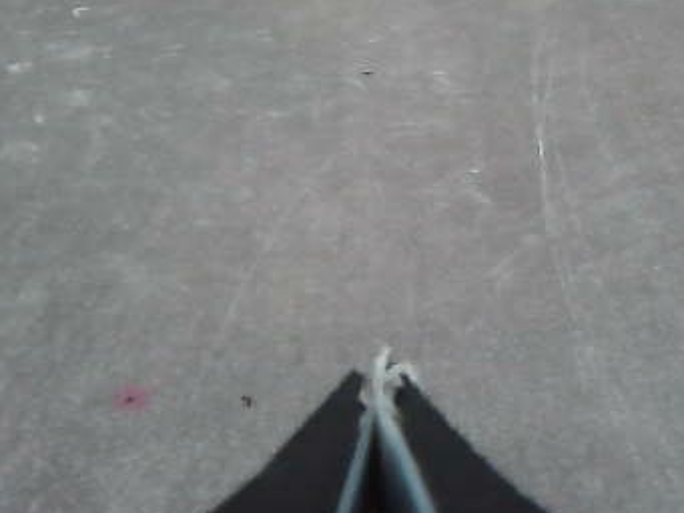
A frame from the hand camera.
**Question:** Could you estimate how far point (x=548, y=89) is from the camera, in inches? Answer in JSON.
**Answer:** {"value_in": 18.9}

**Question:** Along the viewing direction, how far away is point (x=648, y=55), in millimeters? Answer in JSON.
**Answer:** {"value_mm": 516}

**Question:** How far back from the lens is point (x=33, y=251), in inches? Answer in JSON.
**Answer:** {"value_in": 14.0}

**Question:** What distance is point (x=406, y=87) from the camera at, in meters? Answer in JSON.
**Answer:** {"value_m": 0.480}

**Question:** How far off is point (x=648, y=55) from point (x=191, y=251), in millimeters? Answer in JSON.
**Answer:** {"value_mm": 308}

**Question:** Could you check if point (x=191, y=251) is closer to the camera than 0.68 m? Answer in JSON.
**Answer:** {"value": true}

